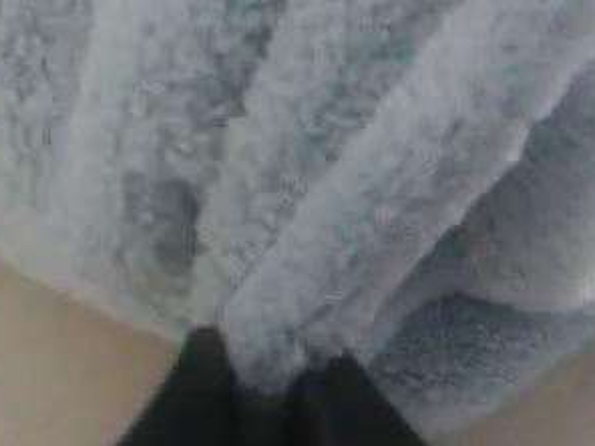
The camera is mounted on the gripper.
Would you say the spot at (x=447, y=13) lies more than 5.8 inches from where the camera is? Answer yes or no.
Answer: no
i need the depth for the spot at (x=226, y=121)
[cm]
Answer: approximately 10.9 centimeters
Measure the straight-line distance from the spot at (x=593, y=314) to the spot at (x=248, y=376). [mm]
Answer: approximately 72 millimeters
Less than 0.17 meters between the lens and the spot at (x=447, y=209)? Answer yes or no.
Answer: yes
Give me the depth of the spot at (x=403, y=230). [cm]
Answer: approximately 10.2 centimeters
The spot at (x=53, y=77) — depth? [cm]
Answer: approximately 12.2 centimeters
